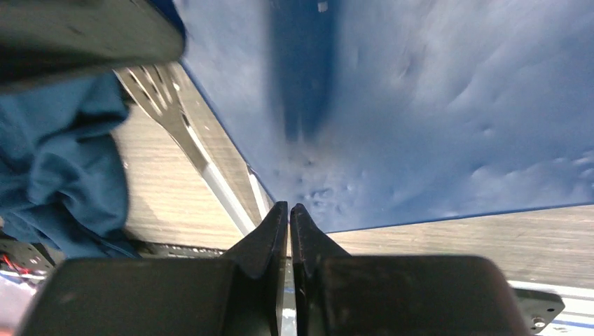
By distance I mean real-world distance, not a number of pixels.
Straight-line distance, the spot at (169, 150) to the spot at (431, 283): 26cm.
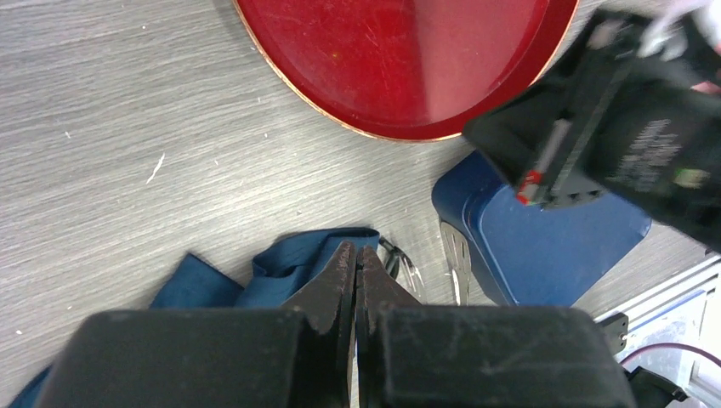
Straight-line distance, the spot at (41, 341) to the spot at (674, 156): 41cm.
